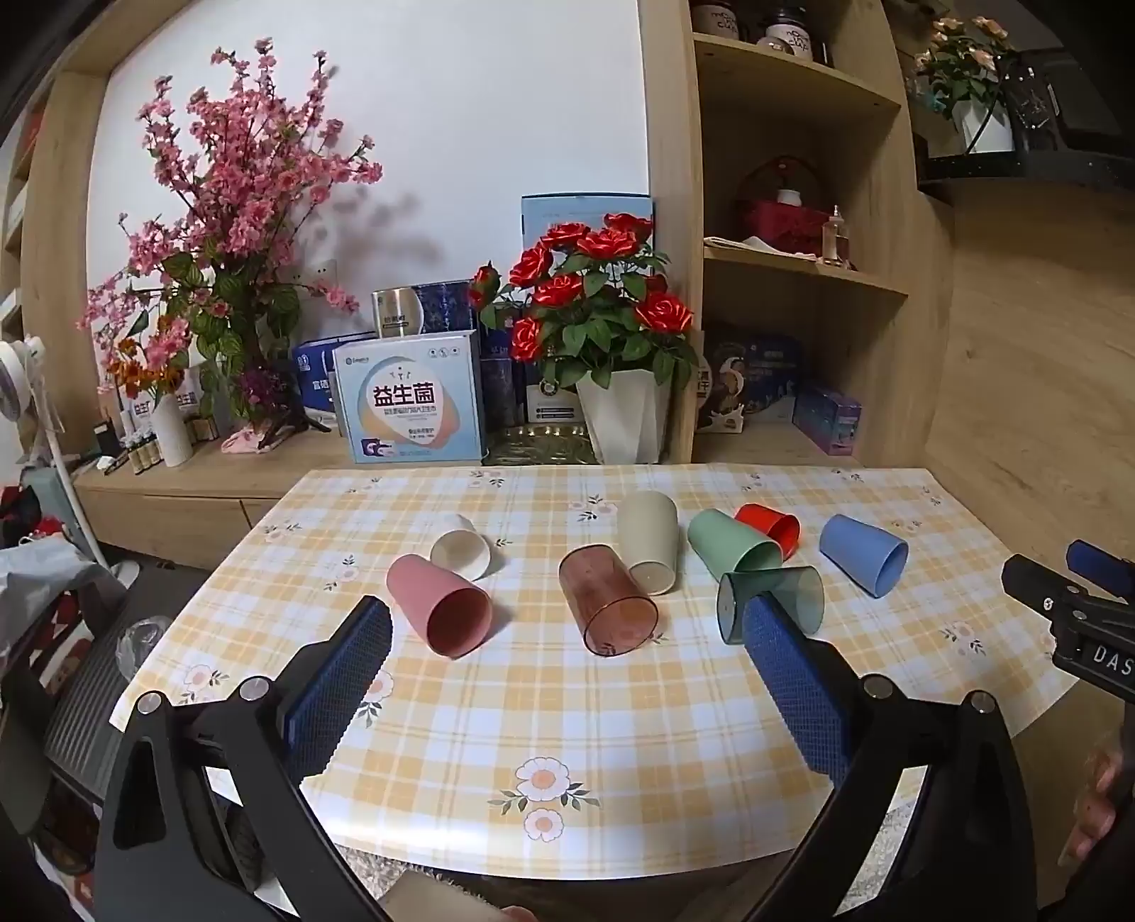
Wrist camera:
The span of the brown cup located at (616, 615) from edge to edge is 6.1 centimeters.
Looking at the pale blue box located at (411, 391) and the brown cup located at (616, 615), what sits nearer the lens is the brown cup.
